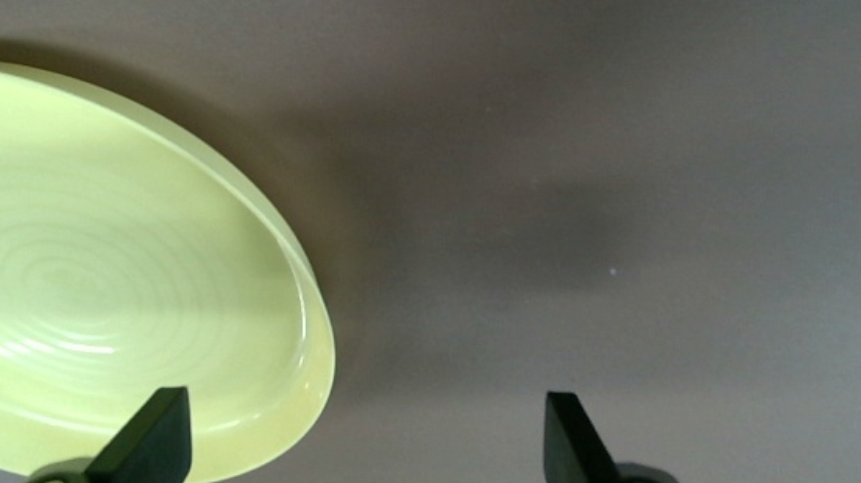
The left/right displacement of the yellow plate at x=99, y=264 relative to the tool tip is 9 cm to the left.
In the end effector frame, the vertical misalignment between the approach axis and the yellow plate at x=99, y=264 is 3 cm up.
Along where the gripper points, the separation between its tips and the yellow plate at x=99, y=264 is 4 cm.
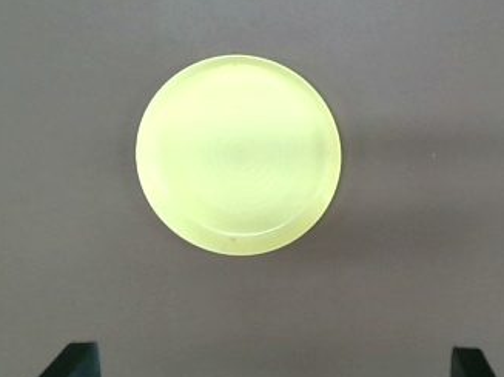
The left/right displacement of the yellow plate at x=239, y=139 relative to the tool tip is 6 cm to the left.
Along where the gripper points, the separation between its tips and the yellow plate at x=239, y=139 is 40 cm.
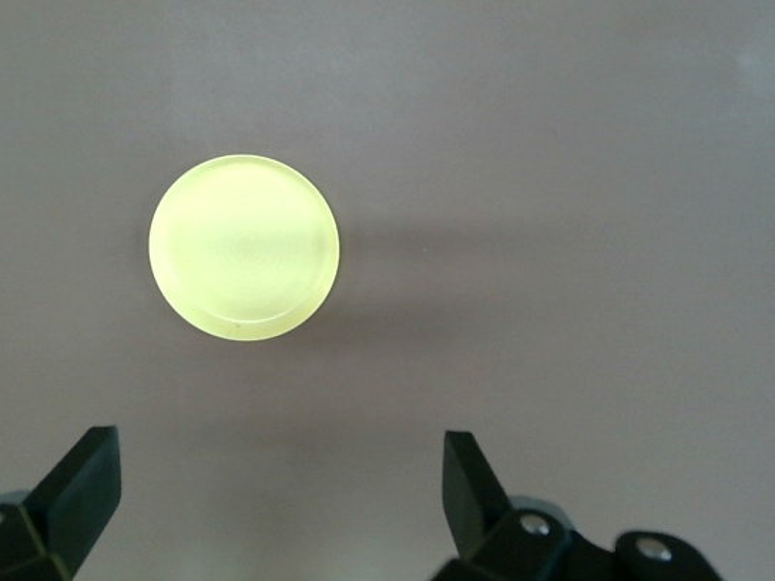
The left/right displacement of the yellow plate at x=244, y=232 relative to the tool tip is 6 cm to the left.
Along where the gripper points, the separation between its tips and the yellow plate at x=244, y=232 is 40 cm.
